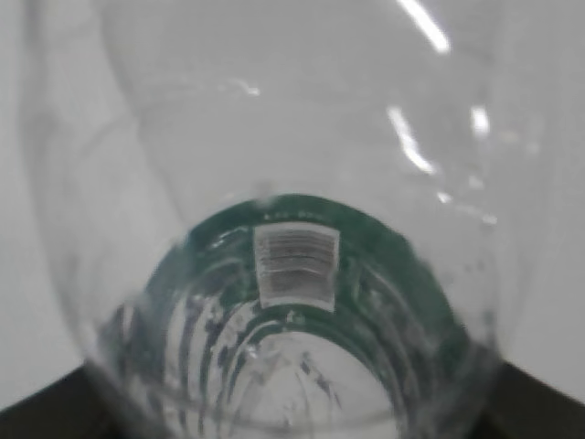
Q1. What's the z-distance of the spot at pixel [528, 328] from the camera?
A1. That's 256 millimeters.

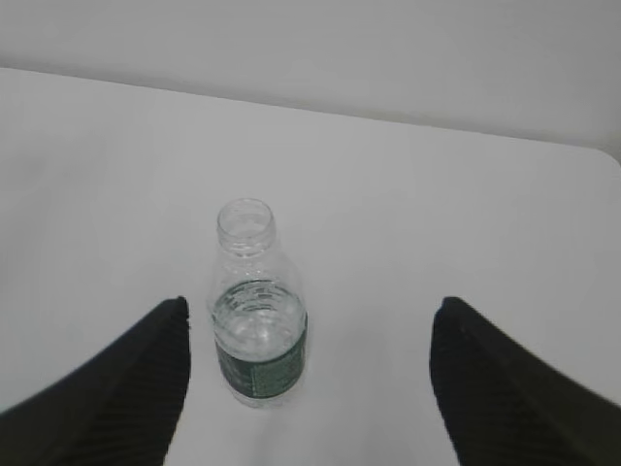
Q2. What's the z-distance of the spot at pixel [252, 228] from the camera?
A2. That's 245 millimeters.

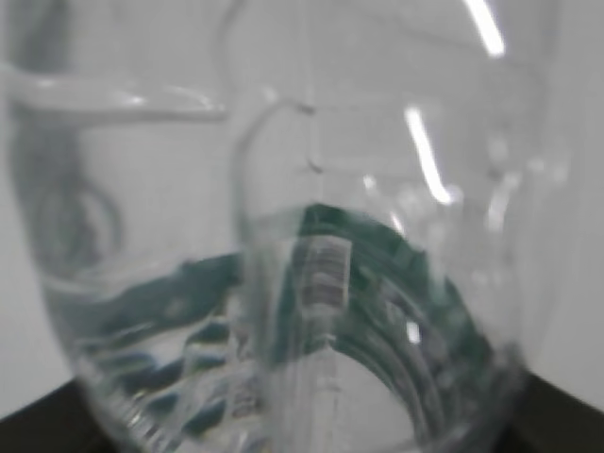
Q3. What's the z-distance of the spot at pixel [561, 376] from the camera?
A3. That's 234 millimeters.

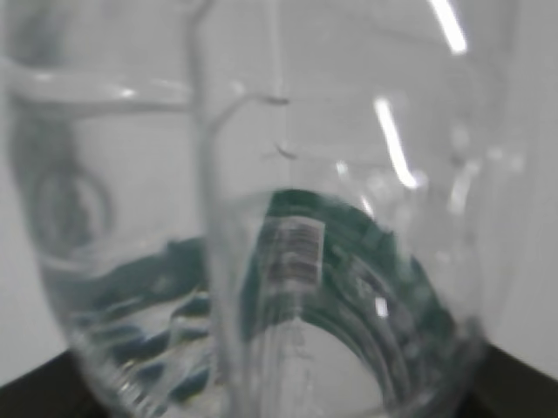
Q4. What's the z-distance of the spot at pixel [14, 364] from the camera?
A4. That's 260 millimeters.

